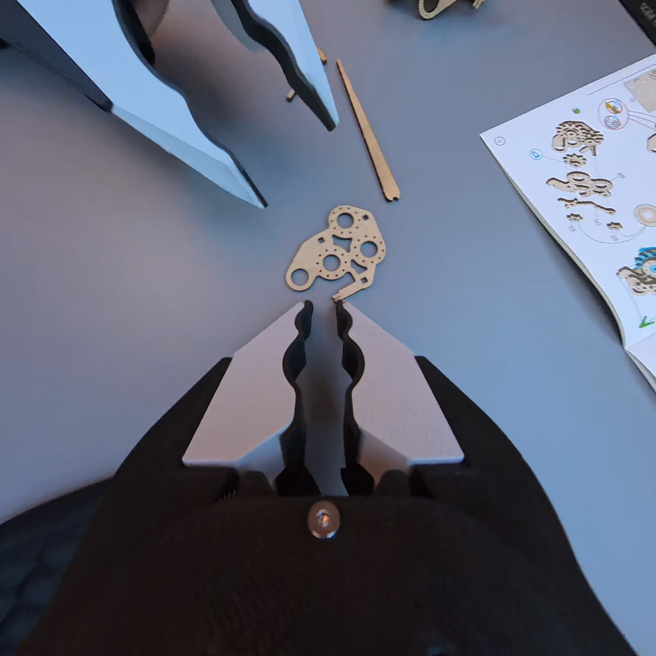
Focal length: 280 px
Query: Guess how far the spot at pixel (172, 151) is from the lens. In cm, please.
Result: 11.7 cm
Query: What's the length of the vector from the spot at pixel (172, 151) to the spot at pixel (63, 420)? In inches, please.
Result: 5.8 in
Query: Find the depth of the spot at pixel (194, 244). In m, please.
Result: 0.161 m
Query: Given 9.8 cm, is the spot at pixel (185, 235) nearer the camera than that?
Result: No
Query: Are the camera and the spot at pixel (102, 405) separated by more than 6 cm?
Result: Yes
